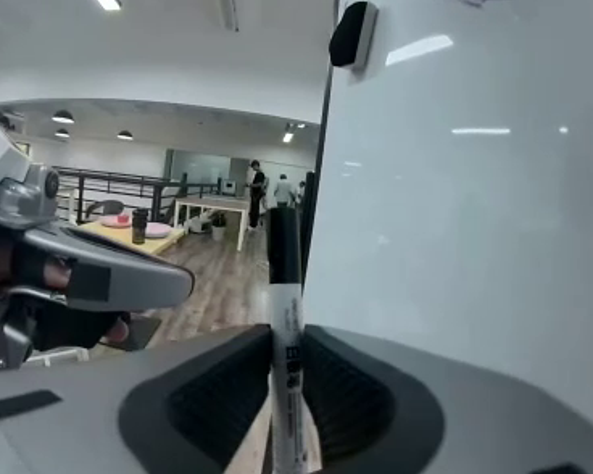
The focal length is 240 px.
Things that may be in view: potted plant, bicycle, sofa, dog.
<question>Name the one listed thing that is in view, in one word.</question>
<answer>plant</answer>
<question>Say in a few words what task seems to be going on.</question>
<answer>using a marker at a whiteboard</answer>
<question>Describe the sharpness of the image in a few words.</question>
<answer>somewhat soft and blurry</answer>
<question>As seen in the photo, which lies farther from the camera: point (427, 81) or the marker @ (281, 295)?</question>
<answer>point (427, 81)</answer>
